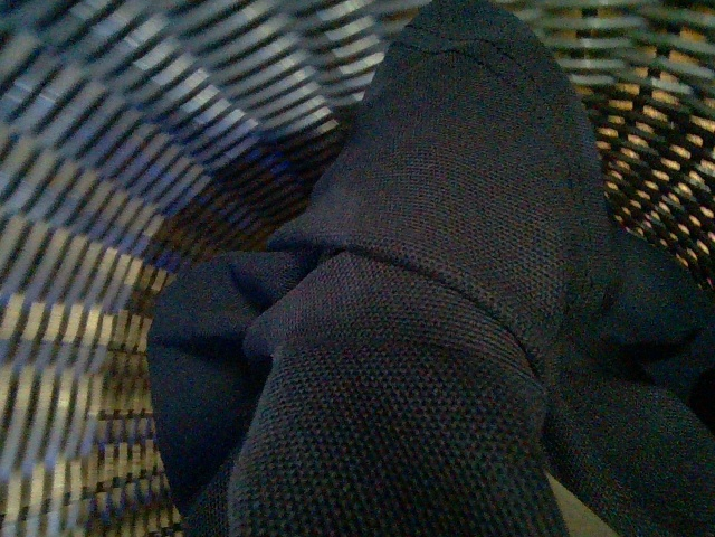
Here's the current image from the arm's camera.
Which is the far one, the dark teal-blue clothes at (425, 336) or the woven basket at (102, 189)? Reply in plain English.
The woven basket, it's more distant.
Is the spot at (498, 147) less than 17 cm from the camera? True or false?
True.
Guess how far the spot at (38, 293) is from the lens. Reply in plain English.
19.1 cm.
which one is more distant the spot at (310, 79) or the spot at (296, 380)
Reply in plain English.
The spot at (310, 79), by depth.
distance camera the spot at (368, 375)
Reply in plain English.
About 6.2 cm.
